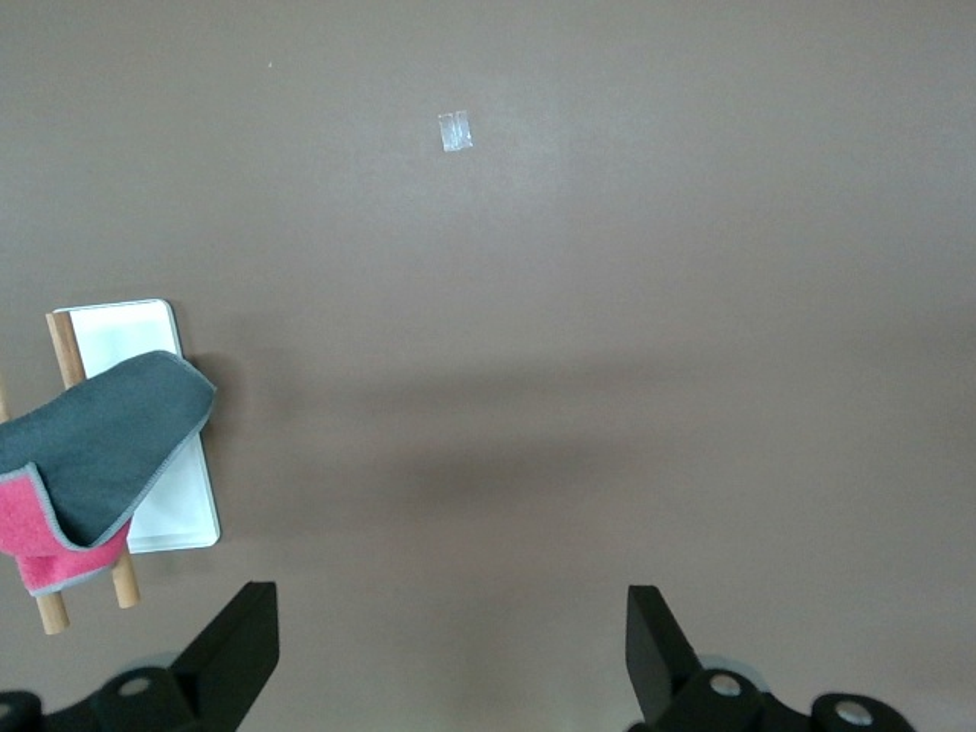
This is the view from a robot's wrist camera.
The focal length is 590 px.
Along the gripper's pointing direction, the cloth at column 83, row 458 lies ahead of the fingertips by 27.1 cm.
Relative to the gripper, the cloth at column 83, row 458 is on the left.
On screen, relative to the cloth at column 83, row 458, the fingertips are lower.
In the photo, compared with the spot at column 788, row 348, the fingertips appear lower.
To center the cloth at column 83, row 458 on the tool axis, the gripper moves 29.6 cm left and 2.6 cm down.
